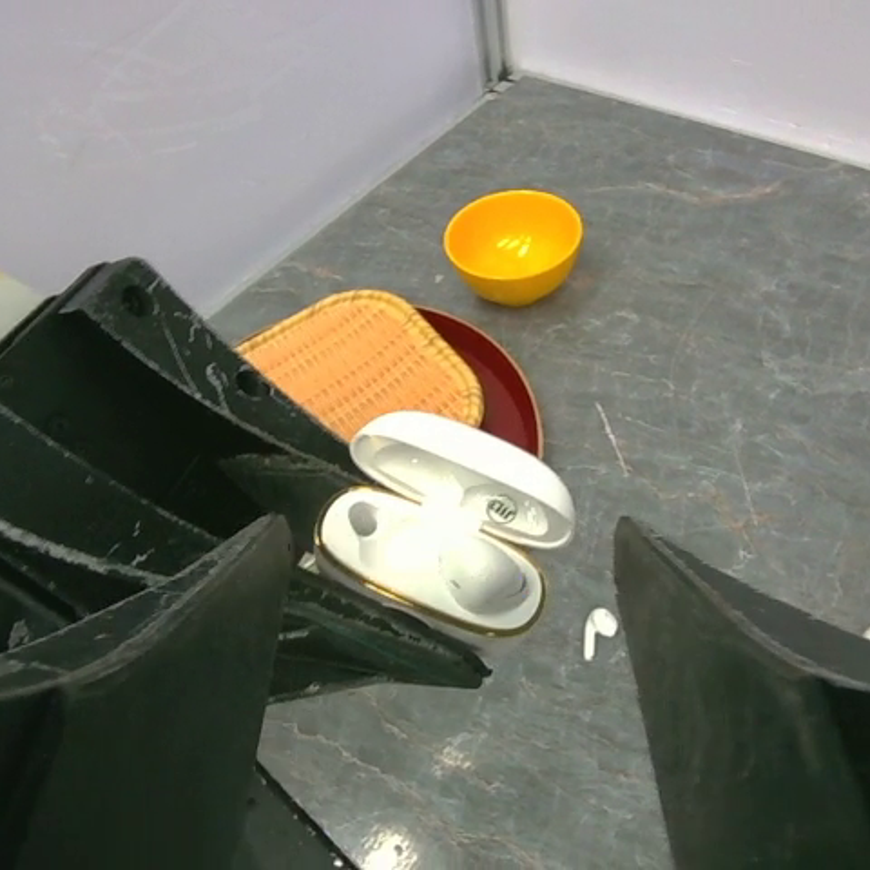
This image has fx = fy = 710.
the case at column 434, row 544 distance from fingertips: 0.6cm.
